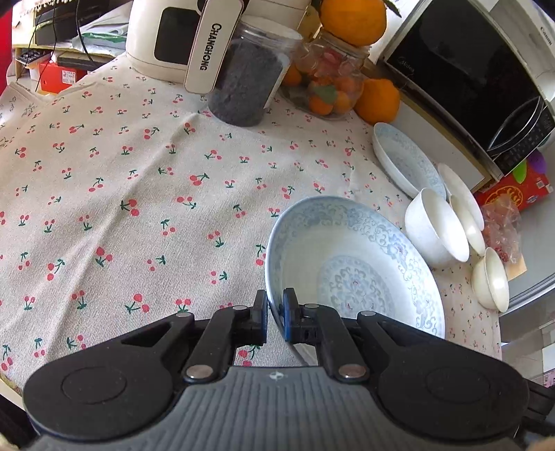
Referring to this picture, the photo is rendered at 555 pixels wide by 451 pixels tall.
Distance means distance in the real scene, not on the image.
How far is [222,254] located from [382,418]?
0.520 feet

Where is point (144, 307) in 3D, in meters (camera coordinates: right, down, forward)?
(-0.083, 0.045, 0.144)

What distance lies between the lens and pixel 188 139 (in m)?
0.229

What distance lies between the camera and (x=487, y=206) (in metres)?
0.631

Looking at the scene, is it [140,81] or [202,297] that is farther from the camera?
[140,81]

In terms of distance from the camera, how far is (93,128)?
0.625ft

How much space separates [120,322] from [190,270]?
0.201 ft

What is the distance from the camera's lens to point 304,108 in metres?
0.340

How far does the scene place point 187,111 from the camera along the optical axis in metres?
0.250

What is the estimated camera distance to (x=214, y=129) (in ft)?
0.811

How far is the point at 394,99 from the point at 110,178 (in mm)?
448

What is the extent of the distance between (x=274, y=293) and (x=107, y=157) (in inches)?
7.15

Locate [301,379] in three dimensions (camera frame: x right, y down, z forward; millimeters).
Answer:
(7, 36, 57)

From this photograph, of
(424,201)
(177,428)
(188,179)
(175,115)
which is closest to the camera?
(177,428)

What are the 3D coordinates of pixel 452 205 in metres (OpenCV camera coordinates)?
(0.296, -0.050, 0.356)

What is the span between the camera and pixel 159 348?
67mm

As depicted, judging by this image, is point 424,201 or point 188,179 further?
point 424,201

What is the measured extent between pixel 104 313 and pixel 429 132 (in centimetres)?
64.9

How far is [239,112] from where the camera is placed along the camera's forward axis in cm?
25.4

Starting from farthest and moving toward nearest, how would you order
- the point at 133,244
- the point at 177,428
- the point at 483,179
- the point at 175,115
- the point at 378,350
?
the point at 483,179 → the point at 175,115 → the point at 133,244 → the point at 378,350 → the point at 177,428

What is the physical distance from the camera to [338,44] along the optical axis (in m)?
0.264

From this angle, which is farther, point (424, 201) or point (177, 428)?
point (424, 201)

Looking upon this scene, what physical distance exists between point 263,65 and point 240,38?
0.036 metres
